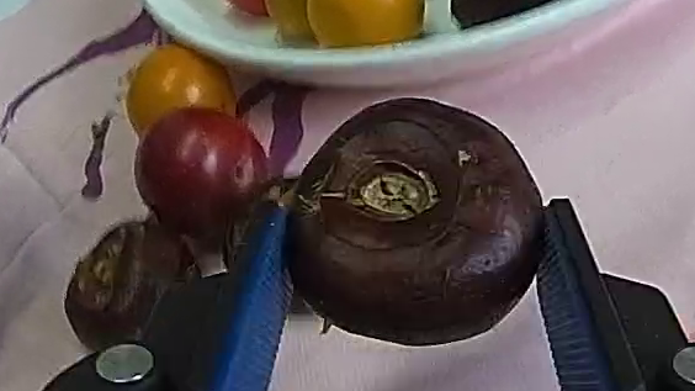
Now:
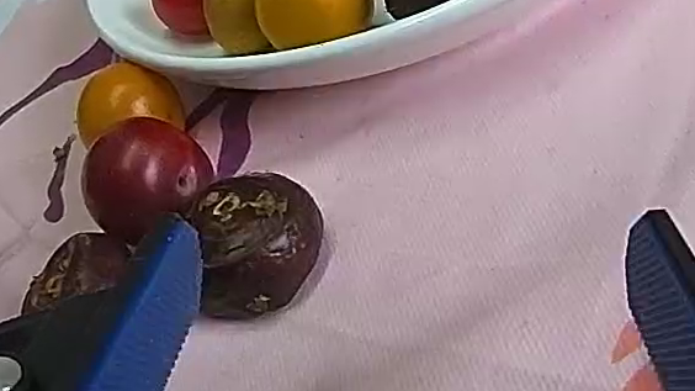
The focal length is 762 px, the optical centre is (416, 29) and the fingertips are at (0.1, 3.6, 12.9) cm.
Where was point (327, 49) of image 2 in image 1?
[386, 52]
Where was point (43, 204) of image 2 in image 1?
[80, 181]
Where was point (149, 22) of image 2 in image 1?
[201, 5]
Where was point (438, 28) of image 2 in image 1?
[500, 41]
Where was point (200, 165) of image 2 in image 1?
[257, 158]
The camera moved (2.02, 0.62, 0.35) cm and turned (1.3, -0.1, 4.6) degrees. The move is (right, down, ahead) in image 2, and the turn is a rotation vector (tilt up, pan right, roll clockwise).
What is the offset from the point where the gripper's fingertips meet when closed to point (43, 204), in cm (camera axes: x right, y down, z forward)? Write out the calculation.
Match in image 1: (80, 181)
Lens distortion: too large to triangulate
Depth by eye ≈ 24.9 cm
Right of the camera ≈ -13.6 cm
Down from the camera ≈ 6.4 cm
From the fingertips = (right, down, depth) - fingertips = (-13.6, 6.4, 24.9) - (0.1, 3.6, 12.9) = (-13.7, 2.8, 12.0) cm
Between the fingers? no
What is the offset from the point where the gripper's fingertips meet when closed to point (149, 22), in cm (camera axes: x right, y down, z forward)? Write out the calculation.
Match in image 1: (201, 5)
Lens distortion: too large to triangulate
Depth by eye ≈ 28.7 cm
Right of the camera ≈ -10.5 cm
Down from the camera ≈ -0.3 cm
From the fingertips = (right, down, depth) - fingertips = (-10.5, -0.3, 28.7) - (0.1, 3.6, 12.9) = (-10.6, -3.9, 15.8) cm
Between the fingers? no
